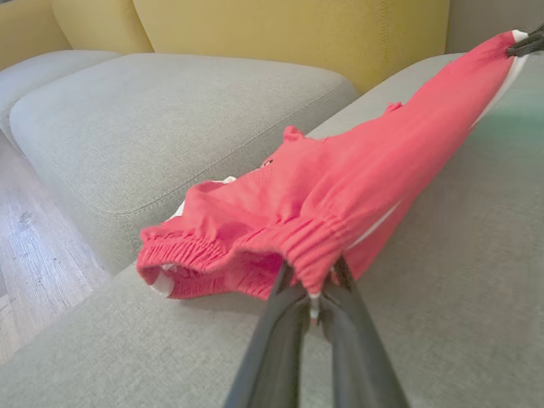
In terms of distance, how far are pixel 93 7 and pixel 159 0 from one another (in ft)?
2.08

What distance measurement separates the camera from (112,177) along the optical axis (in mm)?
485

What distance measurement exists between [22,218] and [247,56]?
102.5 cm

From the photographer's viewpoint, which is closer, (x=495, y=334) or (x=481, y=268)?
(x=495, y=334)

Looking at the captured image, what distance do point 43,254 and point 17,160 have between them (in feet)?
3.40

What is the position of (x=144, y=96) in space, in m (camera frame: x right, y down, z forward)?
(-0.272, -0.232, 0.708)

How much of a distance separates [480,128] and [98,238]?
1.708 feet

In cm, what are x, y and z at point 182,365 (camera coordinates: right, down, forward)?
(-5.3, 9.6, 18.2)

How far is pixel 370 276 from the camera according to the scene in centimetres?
18.9

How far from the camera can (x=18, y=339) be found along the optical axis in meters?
0.76

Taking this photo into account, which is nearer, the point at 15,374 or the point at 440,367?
the point at 440,367

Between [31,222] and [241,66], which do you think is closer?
[241,66]

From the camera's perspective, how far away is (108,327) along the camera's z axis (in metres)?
0.23

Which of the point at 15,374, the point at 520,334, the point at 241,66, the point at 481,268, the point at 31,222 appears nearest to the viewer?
the point at 520,334

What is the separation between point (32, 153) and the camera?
81.0 cm

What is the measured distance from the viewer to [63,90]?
991 mm

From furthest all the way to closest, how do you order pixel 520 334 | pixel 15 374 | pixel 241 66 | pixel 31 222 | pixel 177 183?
pixel 31 222, pixel 241 66, pixel 177 183, pixel 15 374, pixel 520 334

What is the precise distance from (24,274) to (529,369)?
3.912 ft

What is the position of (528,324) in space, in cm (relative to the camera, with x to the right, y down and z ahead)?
(13.6, 6.4, 14.0)

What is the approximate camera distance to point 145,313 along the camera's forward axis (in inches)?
8.97

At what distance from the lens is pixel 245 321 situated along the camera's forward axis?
0.628ft

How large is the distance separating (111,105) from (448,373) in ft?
2.56

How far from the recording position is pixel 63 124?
2.400ft
